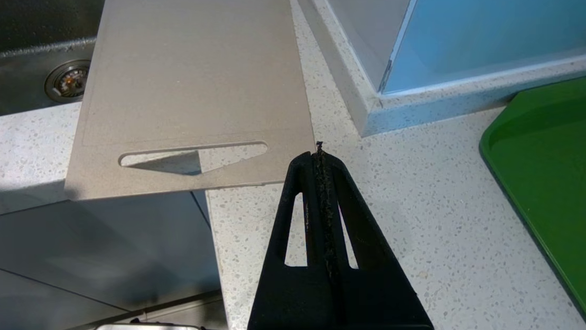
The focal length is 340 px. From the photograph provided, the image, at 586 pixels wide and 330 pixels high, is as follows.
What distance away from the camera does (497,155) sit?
0.36 metres

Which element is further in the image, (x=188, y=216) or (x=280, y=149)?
(x=188, y=216)

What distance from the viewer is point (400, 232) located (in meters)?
0.32

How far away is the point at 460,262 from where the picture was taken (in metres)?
0.31

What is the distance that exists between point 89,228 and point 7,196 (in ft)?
0.44

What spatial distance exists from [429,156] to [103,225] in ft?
1.40

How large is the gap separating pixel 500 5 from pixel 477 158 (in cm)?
14.8

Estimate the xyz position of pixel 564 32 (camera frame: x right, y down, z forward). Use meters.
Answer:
(0.258, -0.126, 0.335)

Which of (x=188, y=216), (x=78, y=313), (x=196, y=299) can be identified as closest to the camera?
(x=188, y=216)

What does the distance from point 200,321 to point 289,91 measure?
93.4 centimetres

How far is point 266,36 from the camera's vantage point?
1.436ft

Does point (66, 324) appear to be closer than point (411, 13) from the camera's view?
No

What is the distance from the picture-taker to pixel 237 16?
0.45 metres

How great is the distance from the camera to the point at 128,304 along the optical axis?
2.883ft

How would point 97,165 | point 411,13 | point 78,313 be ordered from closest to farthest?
1. point 411,13
2. point 97,165
3. point 78,313

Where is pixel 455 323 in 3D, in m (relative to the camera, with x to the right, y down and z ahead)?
(0.135, 0.131, 0.282)

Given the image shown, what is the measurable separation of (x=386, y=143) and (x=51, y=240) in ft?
1.53

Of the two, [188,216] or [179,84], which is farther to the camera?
[188,216]

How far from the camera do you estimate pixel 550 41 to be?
1.117 feet

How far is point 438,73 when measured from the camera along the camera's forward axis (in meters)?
0.34

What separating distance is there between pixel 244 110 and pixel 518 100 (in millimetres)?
293

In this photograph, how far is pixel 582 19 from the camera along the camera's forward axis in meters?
0.33

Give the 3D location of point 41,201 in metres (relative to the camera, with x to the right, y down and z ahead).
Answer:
(-0.270, 0.039, 0.357)
